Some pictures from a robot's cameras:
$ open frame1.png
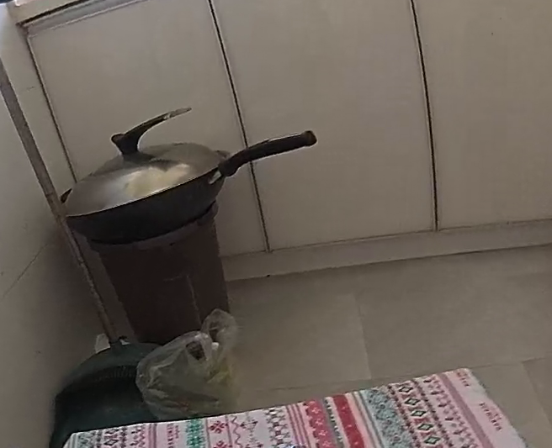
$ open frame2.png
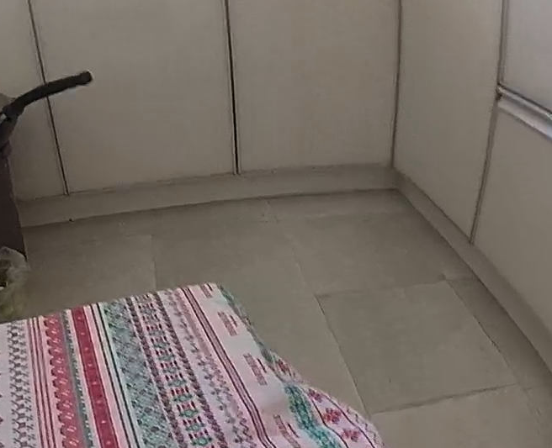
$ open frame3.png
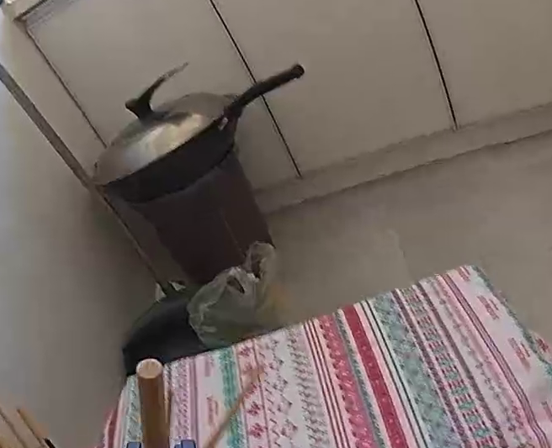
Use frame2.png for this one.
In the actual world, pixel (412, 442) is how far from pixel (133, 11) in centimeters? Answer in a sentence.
The actual distance between pixel (412, 442) and pixel (133, 11) is close to 95 centimeters.

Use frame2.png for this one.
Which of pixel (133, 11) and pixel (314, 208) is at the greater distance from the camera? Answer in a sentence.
From the camera's viewpoint, the farther of pixel (133, 11) and pixel (314, 208) is pixel (314, 208).

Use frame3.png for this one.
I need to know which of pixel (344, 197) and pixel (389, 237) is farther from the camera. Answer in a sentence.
Comparing pixel (344, 197) with pixel (389, 237), the object at greater depth is pixel (344, 197).

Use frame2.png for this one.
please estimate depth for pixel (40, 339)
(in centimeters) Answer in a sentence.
In camera coordinates, pixel (40, 339) has a depth of 46 centimeters.

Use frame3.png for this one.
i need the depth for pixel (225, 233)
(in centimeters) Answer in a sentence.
The camera is separated from pixel (225, 233) by 104 centimeters.

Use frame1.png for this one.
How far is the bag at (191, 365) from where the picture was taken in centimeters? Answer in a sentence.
Judging by eye, the bag at (191, 365) is 78 centimeters from the camera.

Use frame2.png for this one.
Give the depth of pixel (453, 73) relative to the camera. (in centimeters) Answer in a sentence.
The distance from the camera to pixel (453, 73) is 99 centimeters.

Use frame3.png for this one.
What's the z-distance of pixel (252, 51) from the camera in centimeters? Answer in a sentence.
Seen from the camera, pixel (252, 51) lies at a depth of 109 centimeters.

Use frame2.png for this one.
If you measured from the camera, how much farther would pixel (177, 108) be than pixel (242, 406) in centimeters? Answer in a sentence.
From the camera, pixel (177, 108) is more distant than pixel (242, 406) by 73 centimeters.

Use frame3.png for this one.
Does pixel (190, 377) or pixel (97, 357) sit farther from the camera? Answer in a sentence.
Given pixel (190, 377) and pixel (97, 357), the farther one from the lens is pixel (97, 357).

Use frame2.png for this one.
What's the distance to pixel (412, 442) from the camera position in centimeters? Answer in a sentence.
Pixel (412, 442) has a depth from the camera of 69 centimeters.

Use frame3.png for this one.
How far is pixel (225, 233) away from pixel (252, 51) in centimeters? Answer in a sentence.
From pixel (225, 233) to pixel (252, 51) it is 41 centimeters.

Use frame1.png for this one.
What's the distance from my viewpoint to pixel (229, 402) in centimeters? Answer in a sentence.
The estimated depth of pixel (229, 402) from the camera is 86 centimeters.

